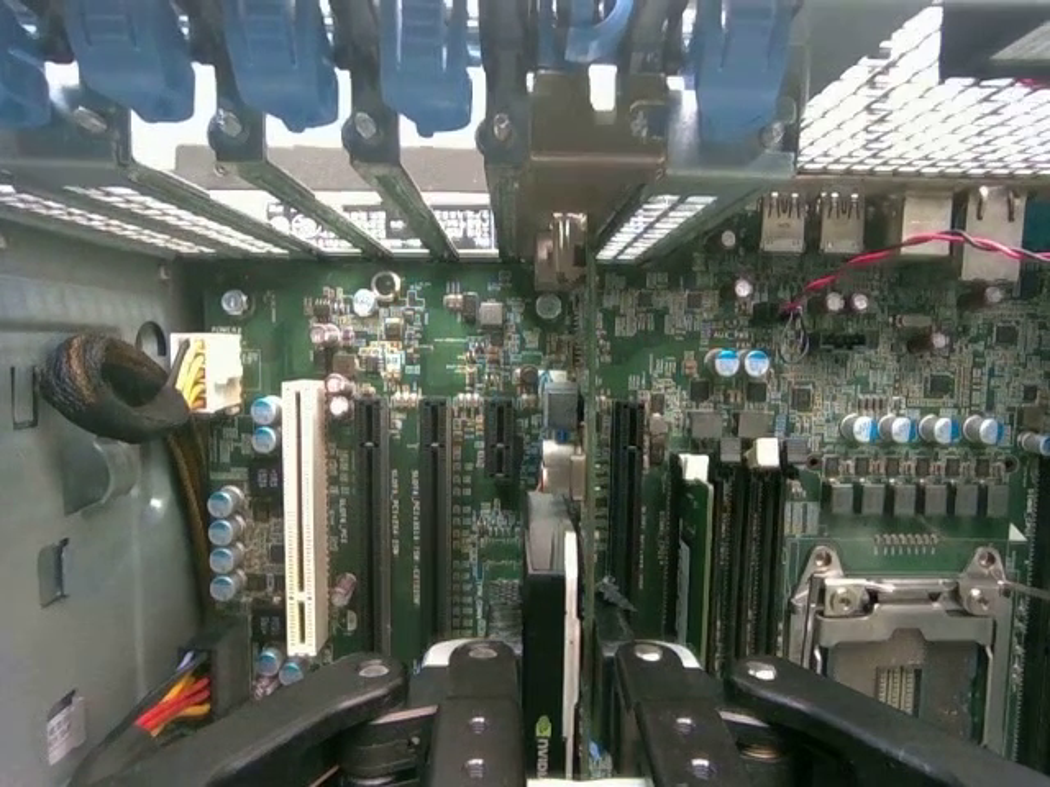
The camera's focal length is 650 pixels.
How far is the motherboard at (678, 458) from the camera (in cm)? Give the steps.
Physical span ≈ 26.1 cm
Endpoints: (244, 408), (1035, 500)
Span in the image = √((1035 - 244)² + (500 - 408)²) = 796 px
Distance = focal length × physical span / span in the image = 650 × 26.1 / 796 = 21.3 cm
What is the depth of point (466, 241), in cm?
19.8
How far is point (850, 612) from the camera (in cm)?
21.2
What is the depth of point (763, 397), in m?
0.209
